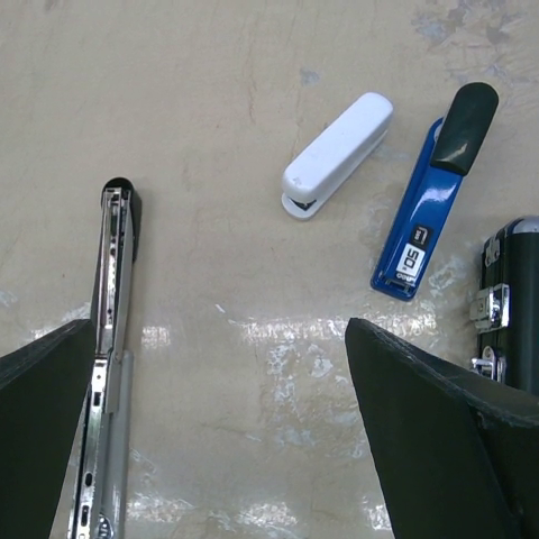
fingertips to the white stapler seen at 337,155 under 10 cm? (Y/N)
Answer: N
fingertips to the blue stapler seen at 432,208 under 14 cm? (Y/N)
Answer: N
